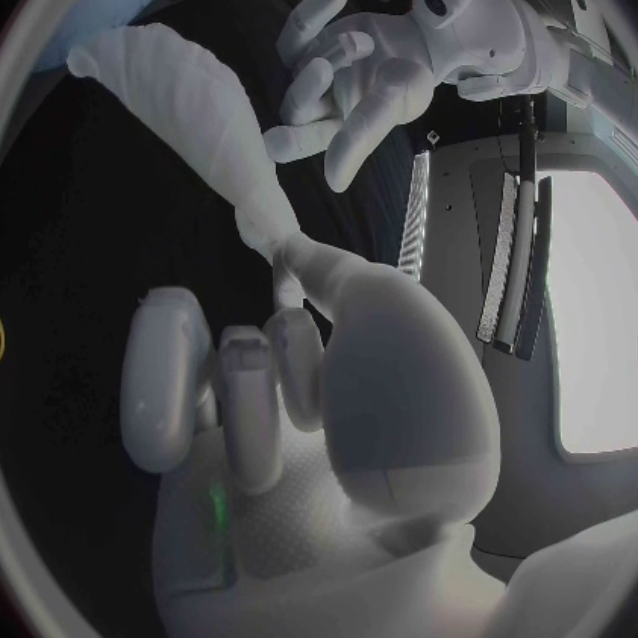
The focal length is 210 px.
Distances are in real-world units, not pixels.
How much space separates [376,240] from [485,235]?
1.042 metres

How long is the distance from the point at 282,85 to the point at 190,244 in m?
0.701

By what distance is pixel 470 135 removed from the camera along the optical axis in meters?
1.751

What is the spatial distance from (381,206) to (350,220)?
48.8cm

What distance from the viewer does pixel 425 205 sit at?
1864 mm

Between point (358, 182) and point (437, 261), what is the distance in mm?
932

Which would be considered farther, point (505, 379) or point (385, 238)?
point (385, 238)

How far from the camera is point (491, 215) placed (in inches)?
54.02

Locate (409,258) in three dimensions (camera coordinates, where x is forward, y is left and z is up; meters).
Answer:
(1.730, -0.838, 0.445)

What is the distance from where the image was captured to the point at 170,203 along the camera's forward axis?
0.416 m

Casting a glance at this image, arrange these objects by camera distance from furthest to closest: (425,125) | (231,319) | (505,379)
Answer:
(425,125)
(505,379)
(231,319)

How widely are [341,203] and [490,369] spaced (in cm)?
120.1

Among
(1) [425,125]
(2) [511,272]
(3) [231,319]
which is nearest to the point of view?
(2) [511,272]

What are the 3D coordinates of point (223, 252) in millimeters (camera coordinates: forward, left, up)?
(553, 283, 155)

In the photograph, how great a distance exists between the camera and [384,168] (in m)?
1.476

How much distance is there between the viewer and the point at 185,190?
0.443 m

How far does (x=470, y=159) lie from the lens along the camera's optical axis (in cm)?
171.2

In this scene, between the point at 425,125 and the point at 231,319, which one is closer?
the point at 231,319

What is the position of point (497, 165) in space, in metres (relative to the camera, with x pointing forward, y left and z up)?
(1.465, -1.978, 1.350)

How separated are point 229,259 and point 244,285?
8.2 cm

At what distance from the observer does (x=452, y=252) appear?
1514mm

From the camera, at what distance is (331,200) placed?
990 mm

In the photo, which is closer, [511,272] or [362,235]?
[511,272]
